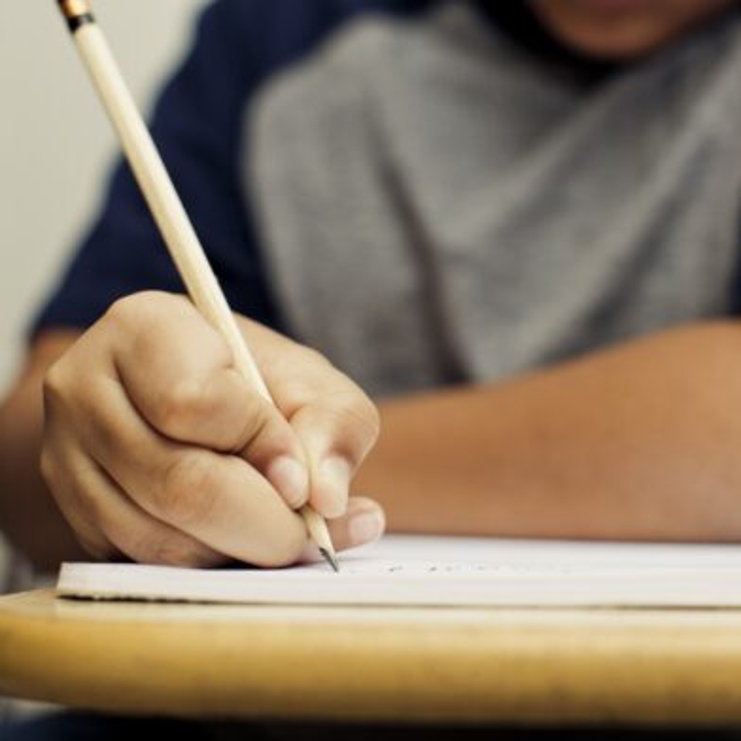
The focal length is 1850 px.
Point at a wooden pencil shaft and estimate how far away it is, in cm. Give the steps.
Position in the image: (174, 218)
Edges: (61, 6), (329, 551)
Size in pixels = √((329 - 61)² + (551 - 6)²) = 607 px
Physical size ≈ 15.5 cm
Depth = focal length × physical size / size in pixels = 1850 × 15.5 / 607 = 47.2 cm
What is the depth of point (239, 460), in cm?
45.8
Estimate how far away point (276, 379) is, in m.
0.474
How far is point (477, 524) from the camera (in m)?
0.633
